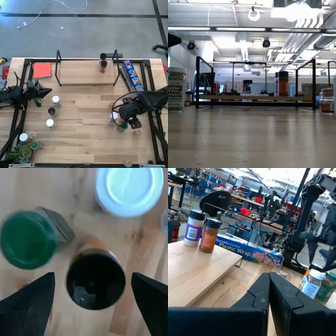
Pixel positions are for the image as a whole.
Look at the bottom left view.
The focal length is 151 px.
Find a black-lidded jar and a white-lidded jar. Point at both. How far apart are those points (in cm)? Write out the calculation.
Black-lidded jar: at (96, 282), depth ≈ 10.8 cm
White-lidded jar: at (129, 189), depth ≈ 10.3 cm
Gap in the image plane ≈ 6.9 cm
Depth gap = 10.8 − 10.3 = 0.5 cm
Distance = √(gap in the image plane² + depth gap²) = √(6.9² + 0.5²) = 6.9 cm
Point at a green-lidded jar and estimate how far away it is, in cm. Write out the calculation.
Position in the image: (28, 238)
Opposite edges: (13, 213), (51, 257)
Apparent size = √((51 − 13)² + (257 − 213)²) = 58 px
Physical size ≈ 4.2 cm
Distance = focal length × physical size / apparent size = 151 × 4.2 / 58 = 10.9 cm
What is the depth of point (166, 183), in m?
0.20
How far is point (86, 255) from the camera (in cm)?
10.6
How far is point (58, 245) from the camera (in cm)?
12.7
